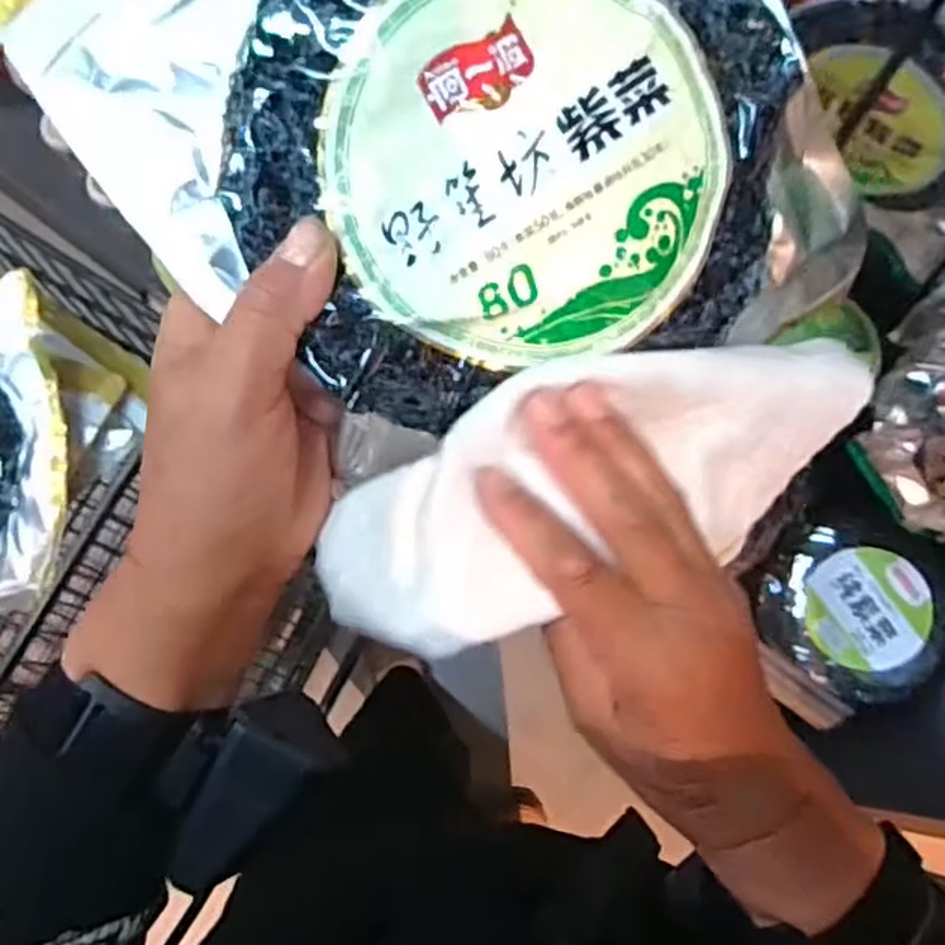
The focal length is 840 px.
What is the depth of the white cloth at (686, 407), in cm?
33.2
